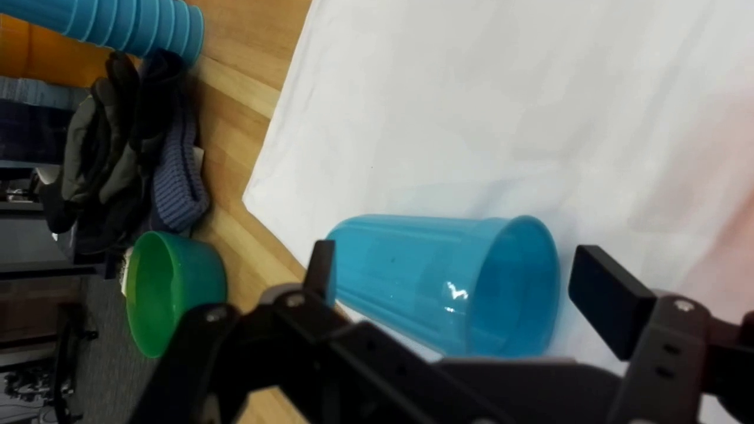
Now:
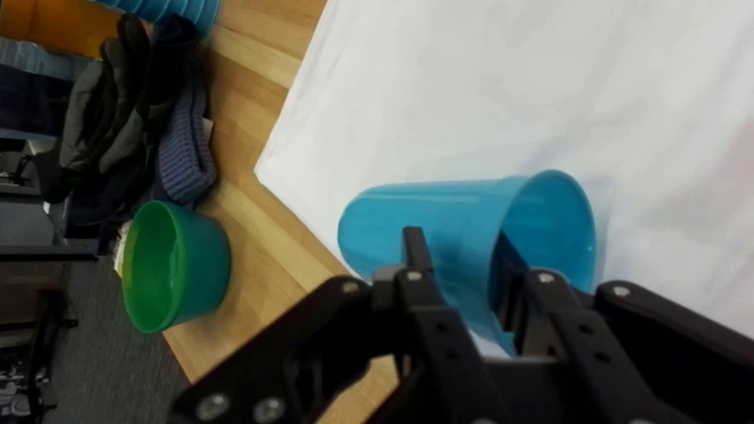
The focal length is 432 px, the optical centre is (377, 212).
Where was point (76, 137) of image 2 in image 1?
[76, 172]
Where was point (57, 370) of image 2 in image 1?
[81, 380]
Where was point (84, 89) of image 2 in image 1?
[80, 126]
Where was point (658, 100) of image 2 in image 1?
[598, 136]
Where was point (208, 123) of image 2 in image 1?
[199, 152]
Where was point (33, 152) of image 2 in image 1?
[40, 178]
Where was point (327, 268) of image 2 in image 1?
hidden
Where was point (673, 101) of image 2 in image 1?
[611, 137]
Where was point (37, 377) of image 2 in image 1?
[63, 388]
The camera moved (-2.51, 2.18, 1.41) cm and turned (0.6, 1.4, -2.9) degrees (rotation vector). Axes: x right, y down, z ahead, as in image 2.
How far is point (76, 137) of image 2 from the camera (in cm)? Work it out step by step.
Match in image 1: (76, 172)
Lens distortion: small
With the camera's turn undone = (76, 172) rotated by (-0.6, -1.4, 2.9) degrees = (63, 160)
Shift in y = 160 - 137 = 23 px
Pixels from centre = 160 - 212 = -52 px
Depth = (focal length * move down - pixels from centre * move ahead) / shift = (432 * 2.18 - (-52) * 1.41) / 23 = (941.76 - (-73.32)) / 23 = 1015.08 / 23 = 44.1 cm
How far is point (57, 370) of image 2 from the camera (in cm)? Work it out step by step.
Match in image 1: (81, 380)
Lens distortion: small
With the camera's turn undone = (81, 380) rotated by (-0.6, -1.4, 2.9) degrees = (56, 372)
Shift in y = 372 - 370 = 2 px, too small to triangulate
Estimated depth ≈ 314.2 cm
